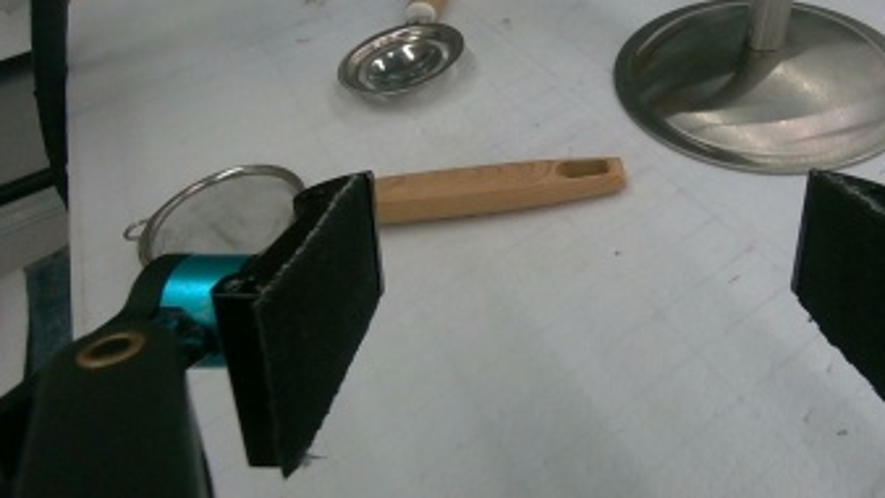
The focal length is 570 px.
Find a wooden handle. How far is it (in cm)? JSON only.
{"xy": [496, 190], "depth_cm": 23.5}
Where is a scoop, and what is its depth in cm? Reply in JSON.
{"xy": [407, 56], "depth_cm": 32.8}
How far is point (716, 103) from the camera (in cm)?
27.2
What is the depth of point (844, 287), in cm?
8.6
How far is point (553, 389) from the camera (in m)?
0.188
